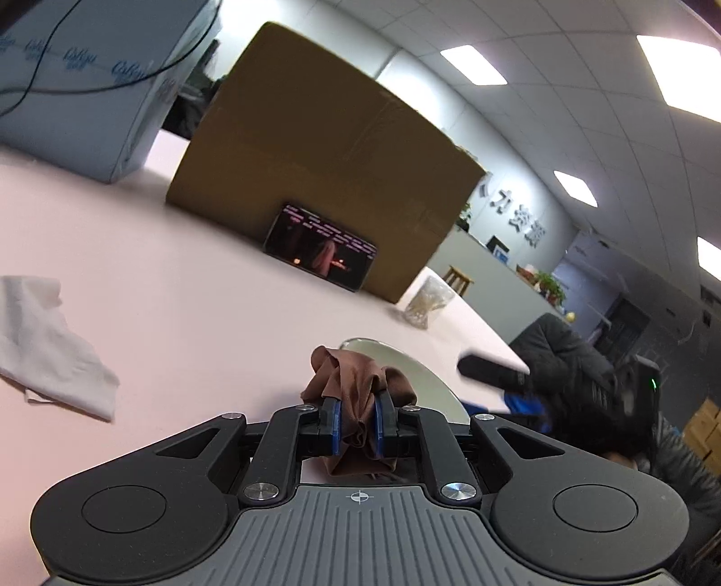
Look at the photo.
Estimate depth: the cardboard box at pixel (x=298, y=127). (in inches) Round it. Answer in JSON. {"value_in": 15}
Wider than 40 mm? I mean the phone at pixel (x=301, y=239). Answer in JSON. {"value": true}
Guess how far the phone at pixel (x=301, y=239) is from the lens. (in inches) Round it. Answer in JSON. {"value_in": 18}
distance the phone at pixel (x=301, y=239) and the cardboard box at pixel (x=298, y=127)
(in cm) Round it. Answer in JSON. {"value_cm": 15}
